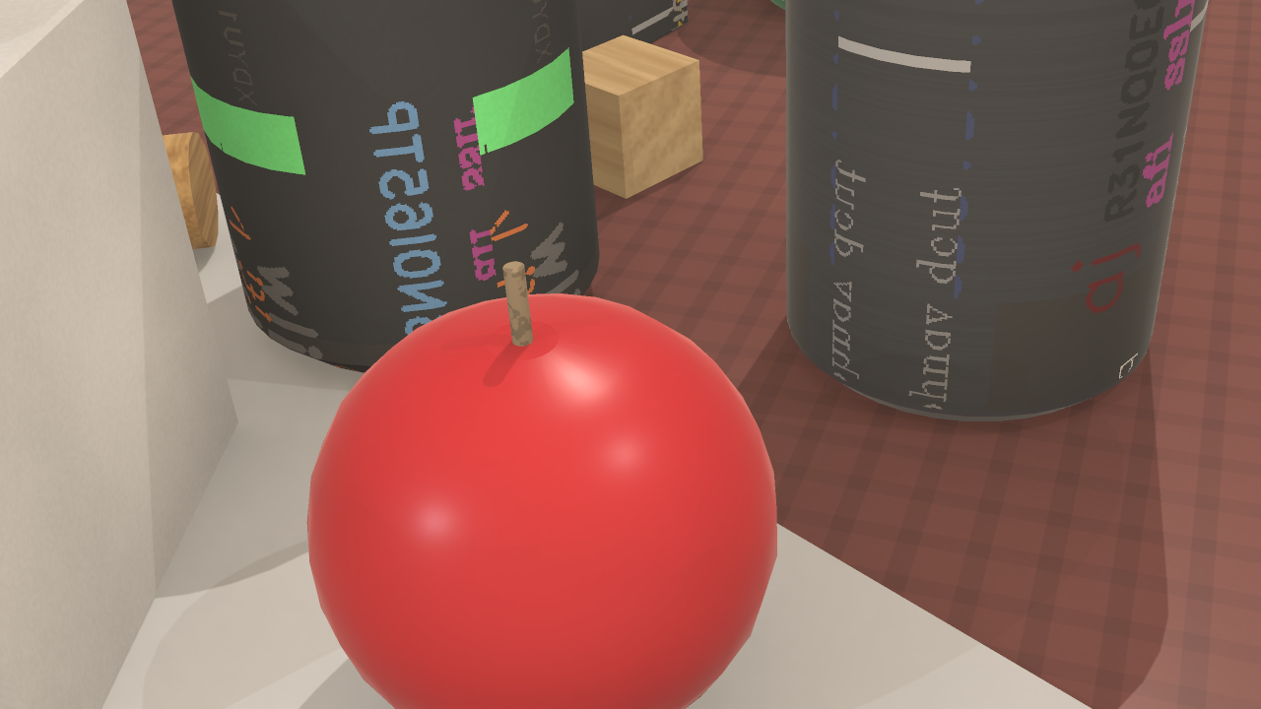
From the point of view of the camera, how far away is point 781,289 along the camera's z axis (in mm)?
285

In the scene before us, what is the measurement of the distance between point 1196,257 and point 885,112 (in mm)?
103

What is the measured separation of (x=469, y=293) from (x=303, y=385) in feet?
0.12

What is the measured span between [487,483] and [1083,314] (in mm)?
117

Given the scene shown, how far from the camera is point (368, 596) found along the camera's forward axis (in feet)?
0.54

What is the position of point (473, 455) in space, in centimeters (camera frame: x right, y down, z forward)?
(-1.7, 1.1, 16.0)

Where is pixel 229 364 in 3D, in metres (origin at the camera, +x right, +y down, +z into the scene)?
(-0.076, 0.002, 0.273)

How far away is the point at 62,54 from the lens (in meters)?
0.19

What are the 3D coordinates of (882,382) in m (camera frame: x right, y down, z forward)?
(0.043, 0.005, 0.243)

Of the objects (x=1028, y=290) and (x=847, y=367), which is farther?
(x=847, y=367)

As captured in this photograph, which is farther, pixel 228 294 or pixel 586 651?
pixel 228 294

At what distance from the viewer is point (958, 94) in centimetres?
20.9

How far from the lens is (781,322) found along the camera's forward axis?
0.903 feet

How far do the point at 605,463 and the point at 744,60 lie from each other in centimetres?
24.4

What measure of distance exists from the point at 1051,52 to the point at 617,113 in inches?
4.89

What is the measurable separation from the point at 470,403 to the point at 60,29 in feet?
0.27

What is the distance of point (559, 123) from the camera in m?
0.25

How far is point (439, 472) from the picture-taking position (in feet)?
0.52

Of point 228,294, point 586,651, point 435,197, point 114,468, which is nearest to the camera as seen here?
point 586,651

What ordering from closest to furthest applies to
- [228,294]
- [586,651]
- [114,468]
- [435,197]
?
[586,651] → [114,468] → [435,197] → [228,294]

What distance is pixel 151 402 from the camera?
0.22 metres

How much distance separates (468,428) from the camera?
162 millimetres
